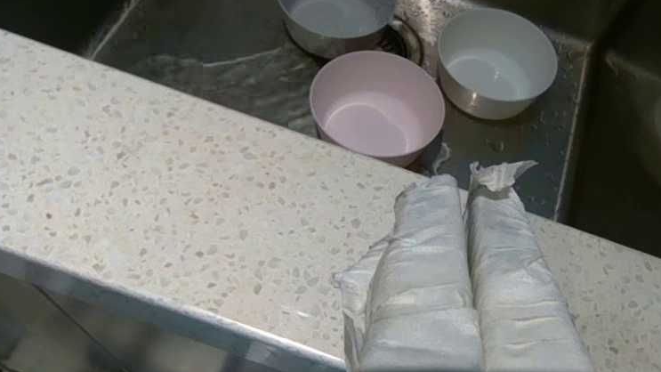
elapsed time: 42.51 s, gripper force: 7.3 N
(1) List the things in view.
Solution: There are three bowls, a sink with a drain, a speckled counter, and two gripper fingers wrapped in white material.
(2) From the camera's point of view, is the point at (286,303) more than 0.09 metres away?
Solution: yes
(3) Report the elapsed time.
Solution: 42.51 s
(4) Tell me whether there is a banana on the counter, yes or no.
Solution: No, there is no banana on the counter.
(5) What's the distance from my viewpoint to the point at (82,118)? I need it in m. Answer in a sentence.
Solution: The camera's distance to the point at (82,118) comes out to 0.273 metres.
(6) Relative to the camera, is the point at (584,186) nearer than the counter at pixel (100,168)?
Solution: no
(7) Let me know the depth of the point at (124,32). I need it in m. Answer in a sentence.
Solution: The camera sees the point at (124,32) at a depth of 0.612 metres.
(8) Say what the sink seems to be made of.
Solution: The sink seems to be made of stainless steel.
